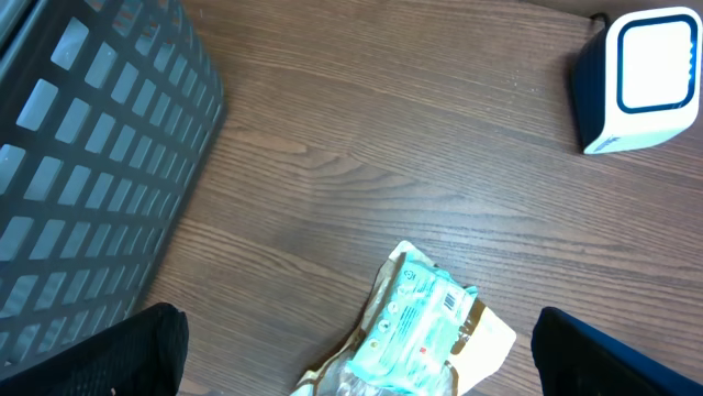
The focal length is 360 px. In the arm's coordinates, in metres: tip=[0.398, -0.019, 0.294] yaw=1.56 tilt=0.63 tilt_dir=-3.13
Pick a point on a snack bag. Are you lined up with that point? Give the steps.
Snack bag: pixel (431, 341)
Going straight down, the gripper lands at: (356, 278)
Gap right in the picture ≈ 0.072 m
Gap up in the picture ≈ -0.055 m
Picture right, in the arm's axes = (cos(yaw), sin(yaw)) = (cos(1.56), sin(1.56)) = (0.011, 1.000)
Picture up, in the arm's axes = (-sin(yaw), cos(yaw)) = (-1.000, 0.011)
Move = gap right * picture right + gap up * picture up = 0.072 * (0.011, 1.000) + (-0.055) * (-1.000, 0.011) = (0.056, 0.071) m
Goal = tip + move = (0.398, -0.019) + (0.056, 0.071) = (0.454, 0.052) m
Length of the move = sqrt(0.056^2 + 0.071^2) = 0.090 m
Lined up (within 0.02 m)? 0.090 >= 0.02, so no
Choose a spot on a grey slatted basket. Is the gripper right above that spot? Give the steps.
Grey slatted basket: pixel (113, 111)
Going straight down, the gripper lands at: (356, 278)
Gap right in the picture ≈ -0.159 m
Gap up in the picture ≈ 0.112 m
Picture right, in the arm's axes = (cos(yaw), sin(yaw)) = (cos(1.56), sin(1.56)) = (0.011, 1.000)
Picture up, in the arm's axes = (-sin(yaw), cos(yaw)) = (-1.000, 0.011)
Move = gap right * picture right + gap up * picture up = -0.159 * (0.011, 1.000) + 0.112 * (-1.000, 0.011) = (-0.114, -0.158) m
Goal = tip + move = (0.398, -0.019) + (-0.114, -0.158) = (0.284, -0.177) m
Length of the move = sqrt((-0.114)^2 + (-0.158)^2) = 0.195 m
Lined up (within 0.02 m)? 0.195 >= 0.02, so no
